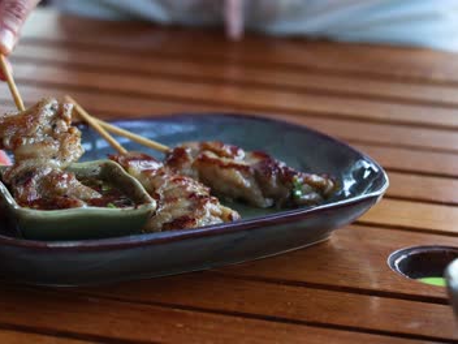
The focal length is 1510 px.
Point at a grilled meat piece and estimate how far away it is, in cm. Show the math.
Pixel: (249, 175)
Endpoints: (168, 154), (331, 194)
Span in the image = sqrt((331 - 168)^2 + (194 - 154)^2) = 168 px
Physical span: about 10.6 cm
Distance from the camera = focal length * physical span / span in the image = 1510 * 10.6 / 168 = 95.3 cm
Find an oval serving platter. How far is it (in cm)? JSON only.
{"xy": [167, 246], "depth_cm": 83.1}
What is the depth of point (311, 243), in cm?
90.8
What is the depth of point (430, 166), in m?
1.068
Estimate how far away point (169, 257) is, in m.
0.840
